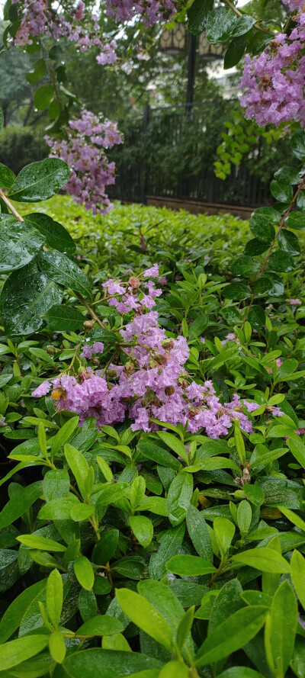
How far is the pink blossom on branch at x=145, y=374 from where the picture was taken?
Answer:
55.1 cm
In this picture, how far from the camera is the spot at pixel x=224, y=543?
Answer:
50.8 cm
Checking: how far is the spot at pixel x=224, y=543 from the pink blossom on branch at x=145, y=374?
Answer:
16.8 cm
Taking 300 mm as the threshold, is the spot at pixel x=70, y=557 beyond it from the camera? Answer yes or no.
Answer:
yes
